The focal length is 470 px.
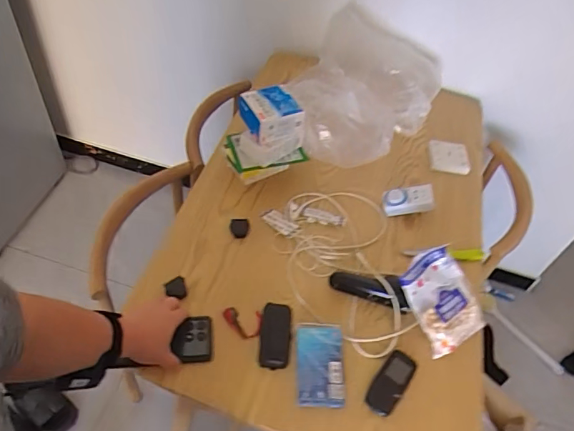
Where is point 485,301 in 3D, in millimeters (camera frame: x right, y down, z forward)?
(683, 296, 1642)

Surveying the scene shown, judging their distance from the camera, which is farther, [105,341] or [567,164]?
[567,164]

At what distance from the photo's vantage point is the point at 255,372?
2.384 ft

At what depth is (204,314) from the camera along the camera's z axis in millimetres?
780

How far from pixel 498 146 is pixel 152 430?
121.2 cm

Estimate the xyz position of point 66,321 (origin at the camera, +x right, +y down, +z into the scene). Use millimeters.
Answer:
(-240, 115, 504)

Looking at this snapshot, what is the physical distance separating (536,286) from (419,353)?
1.194m

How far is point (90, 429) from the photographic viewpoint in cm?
128.3

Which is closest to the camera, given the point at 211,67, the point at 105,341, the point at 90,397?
the point at 105,341

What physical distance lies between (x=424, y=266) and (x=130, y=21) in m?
0.889

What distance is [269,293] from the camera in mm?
813

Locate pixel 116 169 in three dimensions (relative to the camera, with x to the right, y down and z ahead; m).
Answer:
(-0.687, -0.187, 1.858)

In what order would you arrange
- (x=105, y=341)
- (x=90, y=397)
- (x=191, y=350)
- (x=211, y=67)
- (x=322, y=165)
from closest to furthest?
(x=105, y=341)
(x=191, y=350)
(x=322, y=165)
(x=211, y=67)
(x=90, y=397)

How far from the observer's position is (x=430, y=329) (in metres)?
0.778

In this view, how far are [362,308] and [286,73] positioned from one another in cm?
71.7

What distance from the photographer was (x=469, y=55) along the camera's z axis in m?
1.172

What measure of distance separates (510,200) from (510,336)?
63.0cm

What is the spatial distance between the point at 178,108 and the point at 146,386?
2.718 ft

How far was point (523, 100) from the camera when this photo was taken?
1261mm

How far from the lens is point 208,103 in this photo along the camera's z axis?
48.52 inches

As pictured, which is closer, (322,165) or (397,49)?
(322,165)

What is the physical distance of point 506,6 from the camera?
1007mm

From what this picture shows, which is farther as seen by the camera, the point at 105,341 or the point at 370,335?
the point at 370,335
